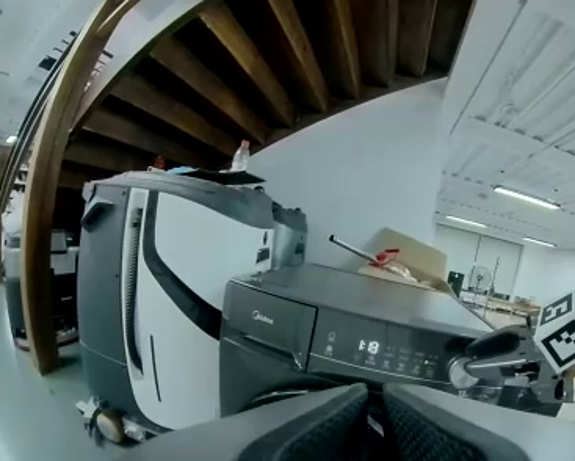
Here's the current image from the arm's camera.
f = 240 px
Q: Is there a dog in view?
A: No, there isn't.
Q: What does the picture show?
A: A robot gripper is in front of a dark Midea washing machine with a lit display, beside a large white and grey machine under a wooden staircase.
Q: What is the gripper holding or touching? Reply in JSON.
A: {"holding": null, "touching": null}
Q: Need the camera-distance difference: the spot at pixel column 303, row 69 minus the point @ column 169, row 295. Report lengths in m. Return JSON.
A: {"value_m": 0.65}
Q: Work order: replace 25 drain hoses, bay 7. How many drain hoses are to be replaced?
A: 25 drain hoses
